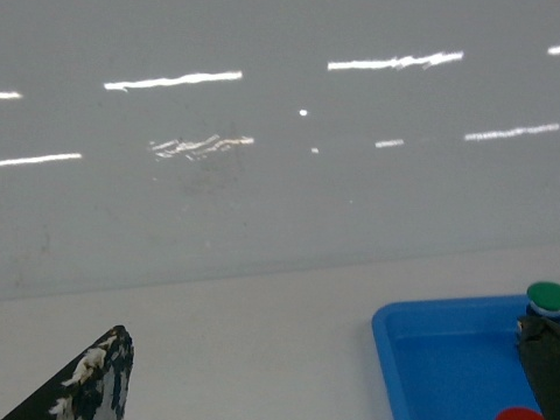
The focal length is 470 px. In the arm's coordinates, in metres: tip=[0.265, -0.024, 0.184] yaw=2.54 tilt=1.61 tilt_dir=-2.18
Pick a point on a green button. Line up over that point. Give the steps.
Green button: pixel (550, 295)
Spot straight below the gripper: below the image
Error right in the image ≈ 0.213 m
Error up in the image ≈ 0.268 m
Image right, in the arm's axes = (cos(yaw), sin(yaw)) = (cos(2.54), sin(2.54)) = (-0.824, 0.566)
Image up, in the arm's axes = (-sin(yaw), cos(yaw)) = (-0.566, -0.824)
Move = error right × image right + error up × image up = 0.213 × (-0.824, 0.566) + 0.268 × (-0.566, -0.824) = (-0.327, -0.100) m
Target = tip + move = (0.265, -0.024) + (-0.327, -0.100) = (-0.062, -0.124) m
Length of the move = √((-0.327)² + (-0.100)²) = 0.342 m
Lined up already (within 0.02 m)? 0.342 ≥ 0.02, so no
